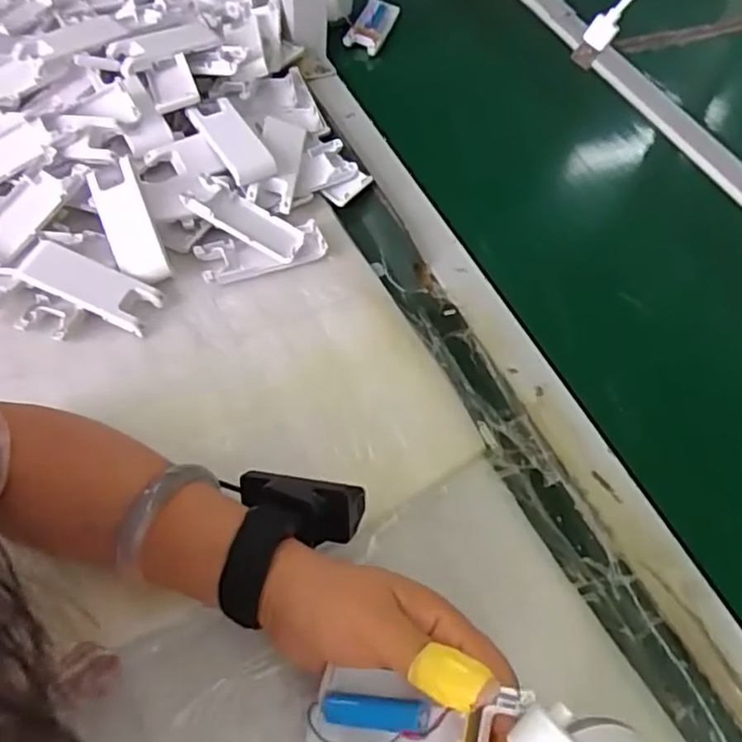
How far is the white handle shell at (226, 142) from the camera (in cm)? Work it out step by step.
Opposite edges: (204, 102), (261, 180)
Real size ≈ 8.4 cm
Size in the image = √((261 − 204)² + (180 − 102)²) = 97 px
Focal length ≈ 650 px
Distance from the camera = focal length × real size / size in the image = 650 × 8.4 / 97 = 56.3 cm
